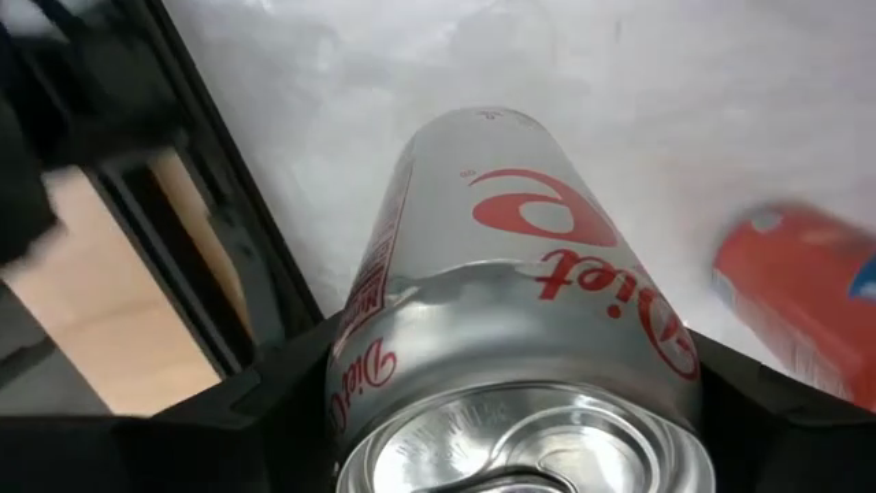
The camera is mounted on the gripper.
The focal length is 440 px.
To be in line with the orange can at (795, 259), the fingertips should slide 5.5 in right.
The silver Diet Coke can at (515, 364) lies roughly 2.0 in from the fingertips.
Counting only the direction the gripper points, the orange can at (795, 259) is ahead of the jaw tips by 3.1 in.
